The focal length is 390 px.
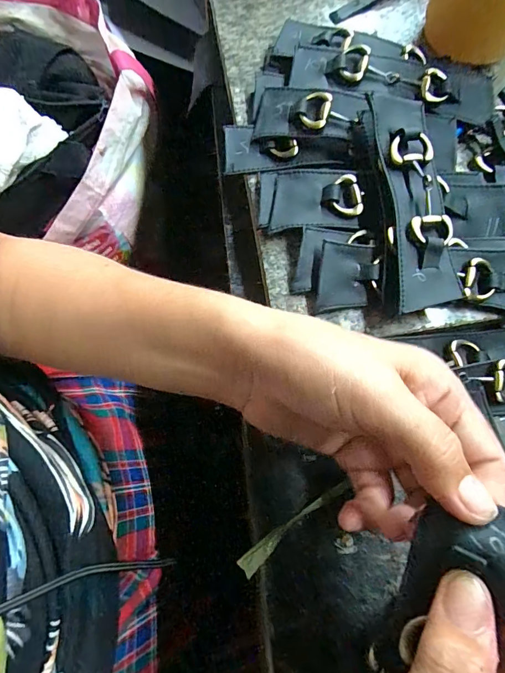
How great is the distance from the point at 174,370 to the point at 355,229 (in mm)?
139

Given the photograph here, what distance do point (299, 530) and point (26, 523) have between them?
162 millimetres

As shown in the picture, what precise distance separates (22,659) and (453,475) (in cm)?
24.0

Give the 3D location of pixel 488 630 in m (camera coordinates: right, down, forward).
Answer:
(0.075, 0.094, 0.123)

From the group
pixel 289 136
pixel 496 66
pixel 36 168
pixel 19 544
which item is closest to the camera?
pixel 19 544

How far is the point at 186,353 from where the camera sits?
19.5 cm

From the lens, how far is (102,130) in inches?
13.28

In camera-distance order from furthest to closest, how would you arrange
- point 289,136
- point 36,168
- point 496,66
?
point 36,168 > point 496,66 > point 289,136

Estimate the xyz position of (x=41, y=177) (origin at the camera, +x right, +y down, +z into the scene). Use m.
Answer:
(-0.181, -0.136, 0.331)

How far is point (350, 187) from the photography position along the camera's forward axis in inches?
9.32

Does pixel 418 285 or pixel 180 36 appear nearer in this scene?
pixel 418 285

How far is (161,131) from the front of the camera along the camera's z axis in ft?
1.279

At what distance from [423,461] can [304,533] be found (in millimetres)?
103

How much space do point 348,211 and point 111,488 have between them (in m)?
0.255

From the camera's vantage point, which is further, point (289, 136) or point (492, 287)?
point (289, 136)

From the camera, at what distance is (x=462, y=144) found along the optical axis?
0.264m

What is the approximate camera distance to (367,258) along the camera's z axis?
22.9cm

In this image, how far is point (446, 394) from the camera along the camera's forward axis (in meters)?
0.156

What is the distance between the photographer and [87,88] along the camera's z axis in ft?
1.174

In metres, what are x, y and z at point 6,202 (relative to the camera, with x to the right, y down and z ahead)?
(-0.213, -0.117, 0.335)

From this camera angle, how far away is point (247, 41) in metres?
0.291

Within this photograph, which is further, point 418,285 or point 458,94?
point 458,94

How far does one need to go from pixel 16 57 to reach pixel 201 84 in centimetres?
19.3
